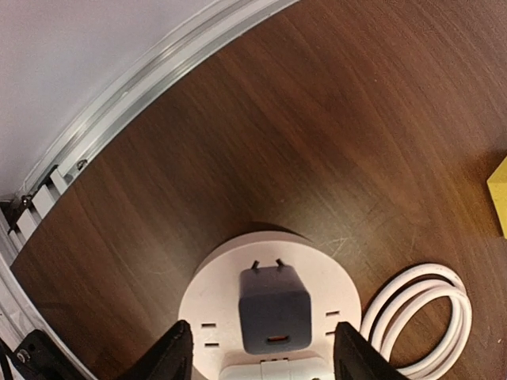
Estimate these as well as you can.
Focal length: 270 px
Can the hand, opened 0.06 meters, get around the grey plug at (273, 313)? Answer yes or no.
Yes

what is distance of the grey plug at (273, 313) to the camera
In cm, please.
That's 9.4 centimeters.

